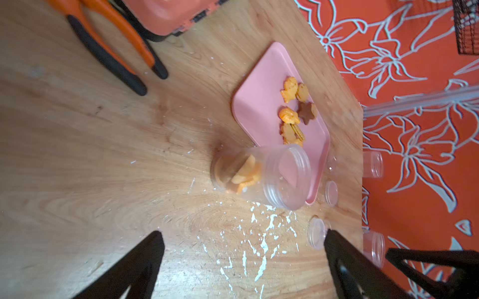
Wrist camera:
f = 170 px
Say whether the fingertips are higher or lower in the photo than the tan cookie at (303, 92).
lower
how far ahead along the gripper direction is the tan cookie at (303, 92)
about 0.355m
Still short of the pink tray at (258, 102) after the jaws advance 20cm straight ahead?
yes
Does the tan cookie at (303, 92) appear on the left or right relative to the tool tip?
right
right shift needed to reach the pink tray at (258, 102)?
yes
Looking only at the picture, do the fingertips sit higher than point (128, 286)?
yes
